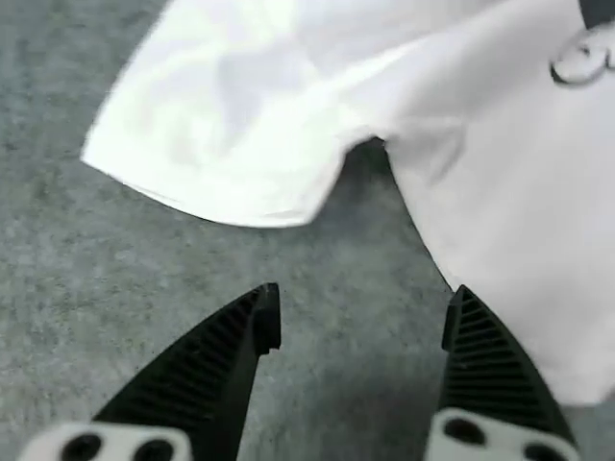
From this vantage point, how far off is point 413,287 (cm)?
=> roughly 19.6 centimetres
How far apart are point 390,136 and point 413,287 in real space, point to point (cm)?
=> roughly 6.8 centimetres
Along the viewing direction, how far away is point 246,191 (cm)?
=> roughly 18.7 centimetres
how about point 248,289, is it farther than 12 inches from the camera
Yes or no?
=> no
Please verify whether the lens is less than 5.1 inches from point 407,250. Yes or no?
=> no
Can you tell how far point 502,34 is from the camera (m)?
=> roughly 0.173 metres
